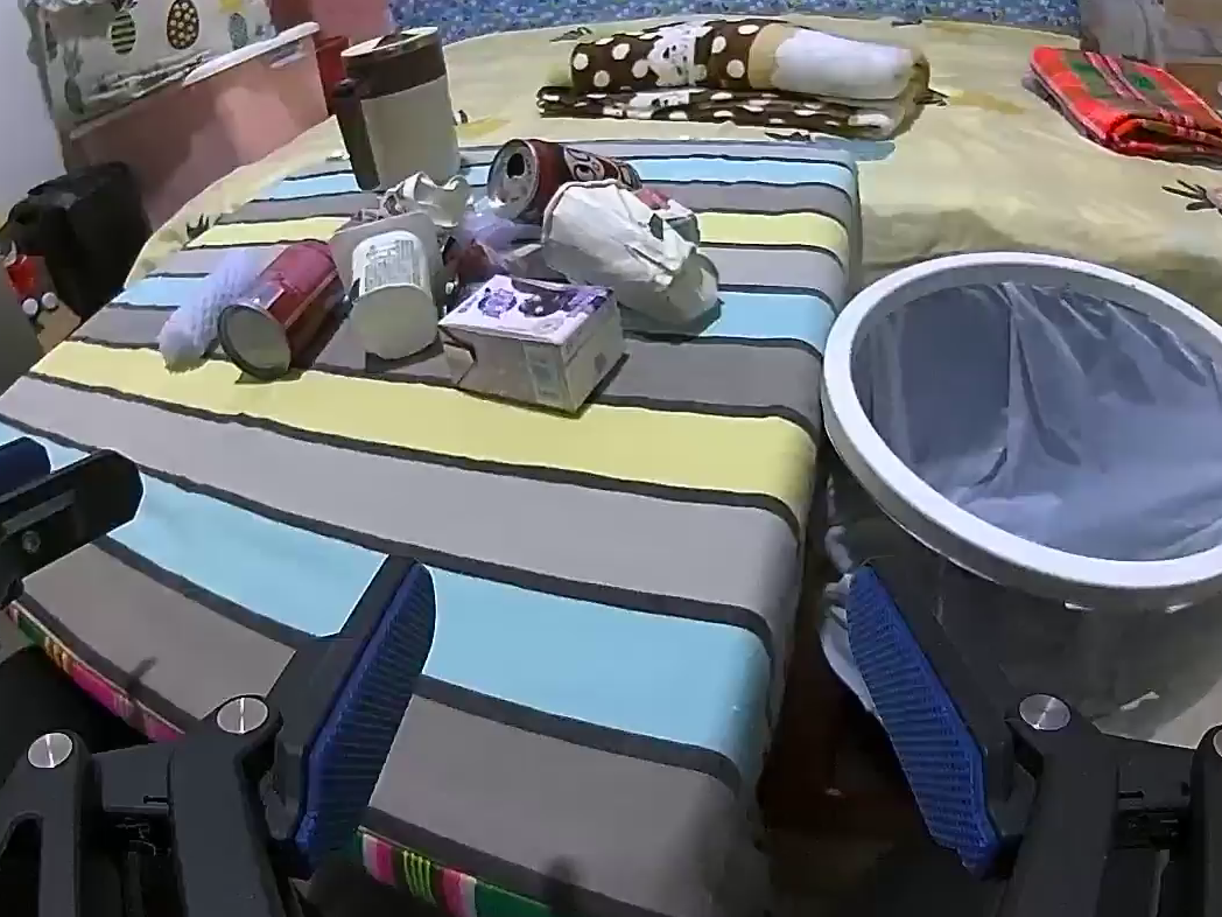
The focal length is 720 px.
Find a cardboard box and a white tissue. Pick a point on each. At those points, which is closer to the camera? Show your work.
Cardboard box: at (545, 344), depth ≈ 29.5 cm
White tissue: at (188, 328), depth ≈ 38.5 cm
Depths: 29.5 < 38.5
Closer: cardboard box
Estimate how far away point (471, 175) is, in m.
0.595
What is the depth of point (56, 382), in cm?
40.9
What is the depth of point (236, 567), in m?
0.254
